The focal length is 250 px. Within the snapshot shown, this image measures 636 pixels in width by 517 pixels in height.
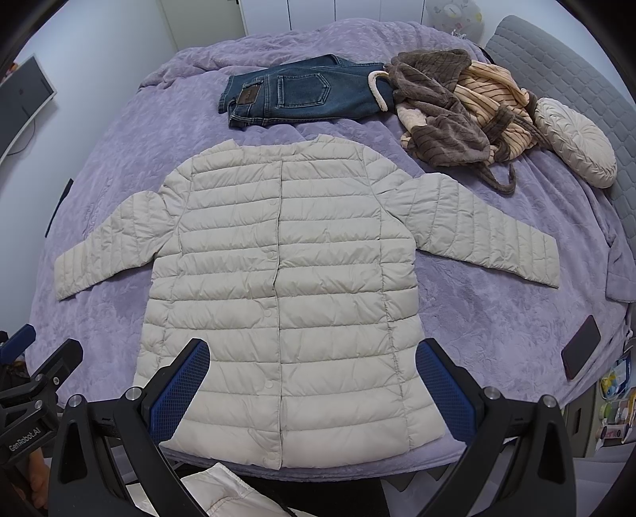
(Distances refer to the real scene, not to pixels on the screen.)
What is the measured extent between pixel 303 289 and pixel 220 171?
10.92 inches

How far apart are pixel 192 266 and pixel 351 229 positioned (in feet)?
0.816

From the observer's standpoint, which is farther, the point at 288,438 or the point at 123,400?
the point at 288,438

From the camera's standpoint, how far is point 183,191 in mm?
398

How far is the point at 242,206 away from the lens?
38.2 centimetres

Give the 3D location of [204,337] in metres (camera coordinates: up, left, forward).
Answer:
(-0.089, 0.144, 0.295)

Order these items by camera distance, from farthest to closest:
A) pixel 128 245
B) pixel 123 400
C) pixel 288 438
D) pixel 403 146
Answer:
pixel 403 146 > pixel 128 245 > pixel 288 438 > pixel 123 400

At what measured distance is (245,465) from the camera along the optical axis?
0.789 feet

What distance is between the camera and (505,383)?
264 millimetres

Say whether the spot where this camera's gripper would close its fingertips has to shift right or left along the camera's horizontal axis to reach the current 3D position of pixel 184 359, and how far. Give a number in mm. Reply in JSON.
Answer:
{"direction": "left", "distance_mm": 59}

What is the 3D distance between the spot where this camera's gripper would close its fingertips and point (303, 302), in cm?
18.1

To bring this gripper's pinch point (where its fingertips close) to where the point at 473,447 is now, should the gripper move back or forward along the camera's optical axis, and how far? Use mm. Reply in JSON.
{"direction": "back", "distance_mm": 85}

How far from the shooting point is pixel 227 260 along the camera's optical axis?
0.341 meters

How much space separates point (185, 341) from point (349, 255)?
0.257 metres

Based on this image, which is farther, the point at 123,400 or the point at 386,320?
the point at 386,320

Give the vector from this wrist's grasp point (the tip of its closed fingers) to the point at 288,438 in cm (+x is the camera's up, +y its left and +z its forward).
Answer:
(-15.4, 2.8, 10.1)

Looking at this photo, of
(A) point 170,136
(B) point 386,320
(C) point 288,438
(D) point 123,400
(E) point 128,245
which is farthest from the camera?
(A) point 170,136

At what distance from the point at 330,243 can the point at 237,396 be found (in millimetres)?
239

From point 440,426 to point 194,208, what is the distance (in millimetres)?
508

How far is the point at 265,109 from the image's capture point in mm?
468

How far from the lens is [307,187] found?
0.394m

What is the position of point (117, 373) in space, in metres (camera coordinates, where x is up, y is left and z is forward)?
(-0.176, 0.335, 0.293)

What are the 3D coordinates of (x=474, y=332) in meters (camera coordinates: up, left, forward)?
(-0.094, -0.246, 0.302)

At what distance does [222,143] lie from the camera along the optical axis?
1.400 feet

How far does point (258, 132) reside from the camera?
47.8cm

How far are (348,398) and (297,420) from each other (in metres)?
0.064
